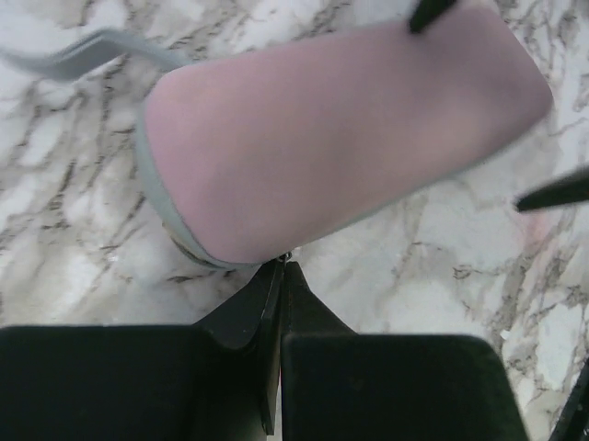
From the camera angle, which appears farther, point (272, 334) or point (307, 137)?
point (307, 137)

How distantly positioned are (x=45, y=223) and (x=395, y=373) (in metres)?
0.149

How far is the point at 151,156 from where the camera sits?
4.20 inches

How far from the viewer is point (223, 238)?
4.33 inches

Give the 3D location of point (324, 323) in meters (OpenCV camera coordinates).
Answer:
(0.006, 0.022, 0.081)

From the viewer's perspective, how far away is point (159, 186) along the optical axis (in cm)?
10.7

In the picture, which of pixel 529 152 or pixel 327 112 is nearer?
pixel 327 112

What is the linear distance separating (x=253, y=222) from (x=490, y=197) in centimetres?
16.8

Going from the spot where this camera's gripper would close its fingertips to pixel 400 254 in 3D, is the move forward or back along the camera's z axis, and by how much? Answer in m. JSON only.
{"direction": "forward", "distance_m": 0.043}

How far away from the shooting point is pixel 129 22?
0.487 ft

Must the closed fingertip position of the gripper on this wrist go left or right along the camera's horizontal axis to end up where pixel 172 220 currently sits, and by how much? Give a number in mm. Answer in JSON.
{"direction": "left", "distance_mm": 32}

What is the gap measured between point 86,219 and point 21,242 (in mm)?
23

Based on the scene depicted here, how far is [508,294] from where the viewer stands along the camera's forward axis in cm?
21.9

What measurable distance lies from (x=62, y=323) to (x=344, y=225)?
4.49 inches

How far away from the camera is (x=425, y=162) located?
135 millimetres

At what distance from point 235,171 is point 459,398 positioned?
0.306 ft

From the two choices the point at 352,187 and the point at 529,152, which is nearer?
the point at 352,187

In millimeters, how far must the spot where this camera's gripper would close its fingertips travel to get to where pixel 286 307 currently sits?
55

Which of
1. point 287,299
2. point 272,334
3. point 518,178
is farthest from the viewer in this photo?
point 518,178

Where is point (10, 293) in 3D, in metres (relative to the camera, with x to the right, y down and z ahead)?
(-0.106, 0.025, 0.132)

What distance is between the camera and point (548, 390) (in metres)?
0.229

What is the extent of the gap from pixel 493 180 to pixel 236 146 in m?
0.173

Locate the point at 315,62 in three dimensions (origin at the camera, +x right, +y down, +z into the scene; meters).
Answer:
(0.006, -0.058, 0.127)

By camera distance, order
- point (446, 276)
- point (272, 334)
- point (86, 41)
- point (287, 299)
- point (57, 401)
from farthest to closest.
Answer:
point (446, 276) > point (86, 41) > point (287, 299) > point (272, 334) > point (57, 401)

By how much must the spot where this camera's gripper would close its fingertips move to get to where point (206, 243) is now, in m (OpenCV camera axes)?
(-0.021, -0.013, -0.040)

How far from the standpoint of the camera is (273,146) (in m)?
0.116

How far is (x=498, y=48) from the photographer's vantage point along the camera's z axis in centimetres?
15.4
